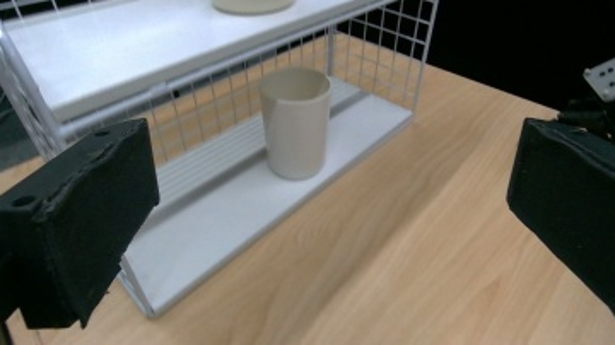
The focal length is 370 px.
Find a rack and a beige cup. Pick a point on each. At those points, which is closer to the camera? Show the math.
Rack: pixel (110, 46), depth ≈ 23.7 cm
Beige cup: pixel (294, 87), depth ≈ 39.9 cm
Compare the depths: 23.7 < 39.9
Closer: rack
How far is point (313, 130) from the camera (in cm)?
36.4
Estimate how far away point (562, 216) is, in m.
0.077
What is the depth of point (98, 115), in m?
0.199
